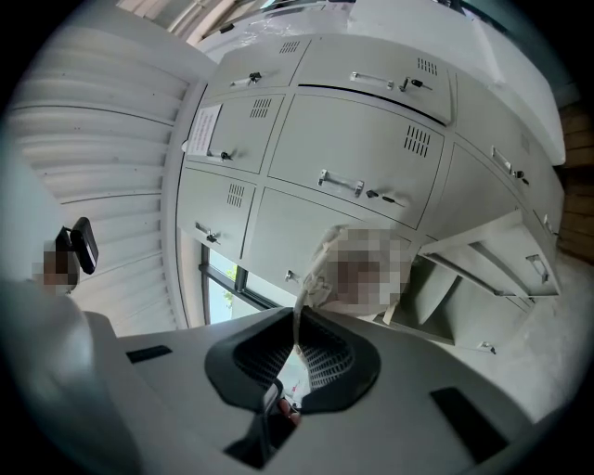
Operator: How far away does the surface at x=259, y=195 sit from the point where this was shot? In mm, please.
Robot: ~385 mm.
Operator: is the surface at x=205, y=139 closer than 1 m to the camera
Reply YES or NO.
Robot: YES.
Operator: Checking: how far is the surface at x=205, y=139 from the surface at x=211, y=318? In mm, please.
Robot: ~2669 mm.
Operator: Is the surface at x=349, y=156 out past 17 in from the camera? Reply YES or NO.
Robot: NO.
